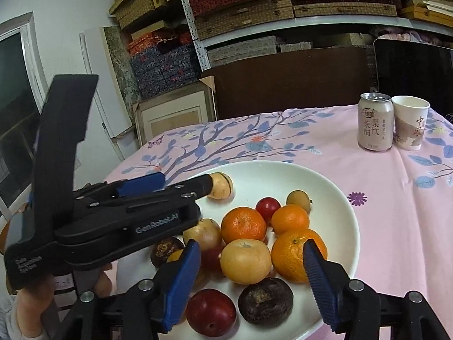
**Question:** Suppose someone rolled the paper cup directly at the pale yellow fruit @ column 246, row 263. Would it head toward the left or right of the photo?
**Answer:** left

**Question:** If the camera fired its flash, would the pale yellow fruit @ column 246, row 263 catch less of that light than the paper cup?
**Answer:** no

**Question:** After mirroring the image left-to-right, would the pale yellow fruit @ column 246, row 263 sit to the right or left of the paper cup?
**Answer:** right

